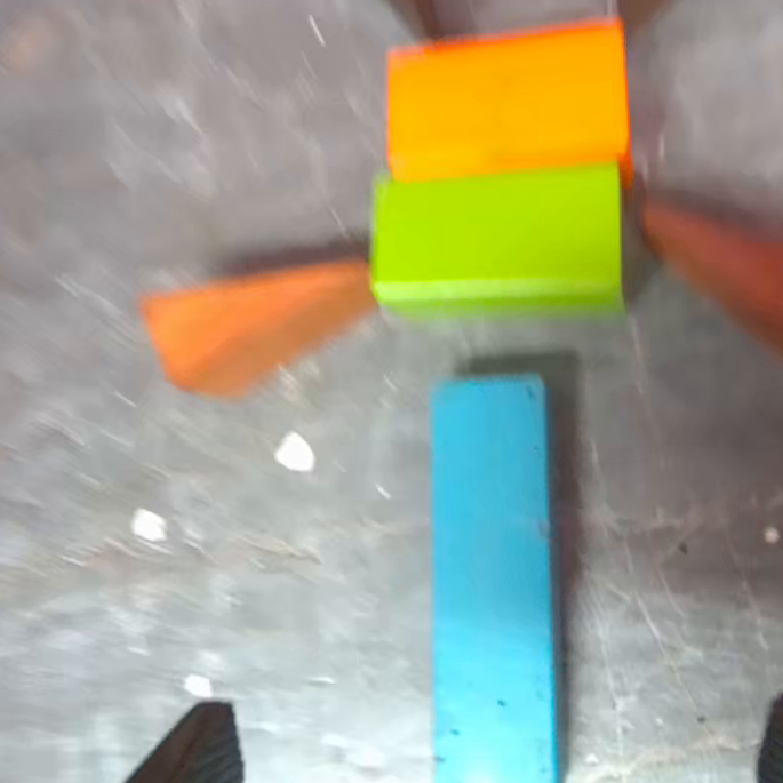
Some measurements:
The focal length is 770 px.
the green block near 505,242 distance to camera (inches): 7.3
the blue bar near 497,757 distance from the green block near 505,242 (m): 0.111
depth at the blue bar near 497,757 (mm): 177
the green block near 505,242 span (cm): 6.1
